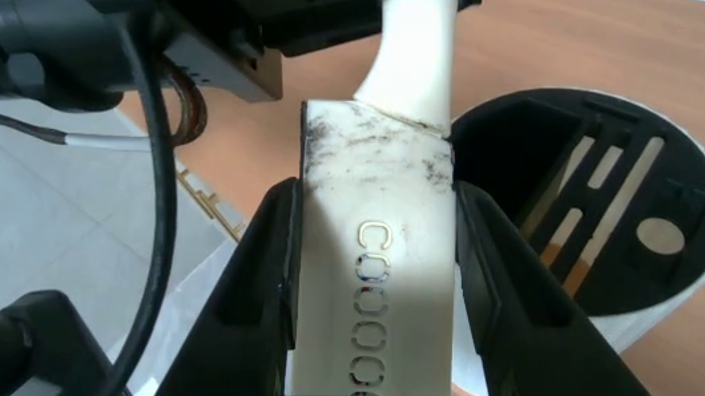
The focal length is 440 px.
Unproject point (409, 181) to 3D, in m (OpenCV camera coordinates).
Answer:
(0.016, -0.005, 0.122)

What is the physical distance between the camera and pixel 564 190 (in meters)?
0.229

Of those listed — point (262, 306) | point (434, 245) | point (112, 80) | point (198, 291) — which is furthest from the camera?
point (198, 291)

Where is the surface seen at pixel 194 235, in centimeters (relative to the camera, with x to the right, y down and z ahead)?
(-50.2, 12.1, 137.1)

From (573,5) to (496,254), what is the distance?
679 mm

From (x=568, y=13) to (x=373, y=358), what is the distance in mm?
675

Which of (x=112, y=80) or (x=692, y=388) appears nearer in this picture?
(x=112, y=80)

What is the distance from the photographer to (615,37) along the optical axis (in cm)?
58.5

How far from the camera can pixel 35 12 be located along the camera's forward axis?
0.142 metres

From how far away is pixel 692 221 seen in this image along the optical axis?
20.7 centimetres

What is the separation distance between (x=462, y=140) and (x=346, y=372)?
0.599 feet

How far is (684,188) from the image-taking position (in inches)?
8.47

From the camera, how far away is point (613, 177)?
0.226 meters

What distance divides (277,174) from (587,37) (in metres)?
0.456

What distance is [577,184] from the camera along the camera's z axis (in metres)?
0.229

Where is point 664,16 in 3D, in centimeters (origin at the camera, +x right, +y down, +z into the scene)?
(41.7, -24.3, 59.0)

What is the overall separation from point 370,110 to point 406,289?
0.052 meters

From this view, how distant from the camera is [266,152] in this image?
0.587 m

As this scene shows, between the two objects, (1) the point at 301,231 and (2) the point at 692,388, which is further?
(2) the point at 692,388

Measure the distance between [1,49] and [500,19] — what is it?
64.6cm

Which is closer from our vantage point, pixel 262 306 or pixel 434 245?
pixel 262 306

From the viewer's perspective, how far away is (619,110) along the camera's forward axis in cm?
24.8

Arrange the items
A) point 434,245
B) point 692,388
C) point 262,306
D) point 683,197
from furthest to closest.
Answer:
point 692,388 → point 683,197 → point 434,245 → point 262,306
